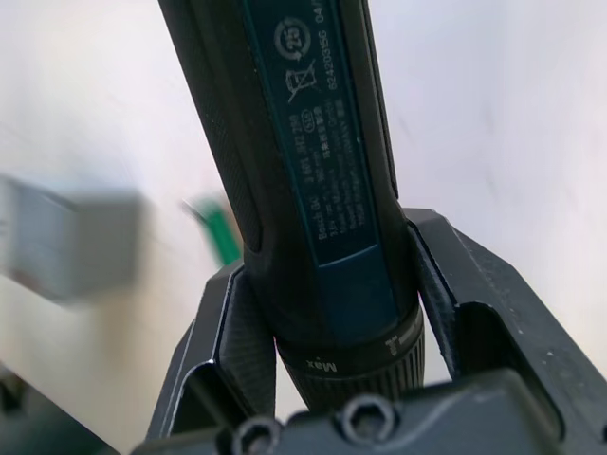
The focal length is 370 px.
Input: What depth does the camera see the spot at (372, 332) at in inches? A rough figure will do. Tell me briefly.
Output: 3 inches, roughly.
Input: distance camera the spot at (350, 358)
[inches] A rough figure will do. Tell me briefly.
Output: Somewhere near 3 inches.
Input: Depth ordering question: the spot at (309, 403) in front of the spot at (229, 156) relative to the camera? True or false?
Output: false
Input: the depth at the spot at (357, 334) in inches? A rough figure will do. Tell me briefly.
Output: Depth: 3 inches.
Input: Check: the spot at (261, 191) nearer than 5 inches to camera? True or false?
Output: true
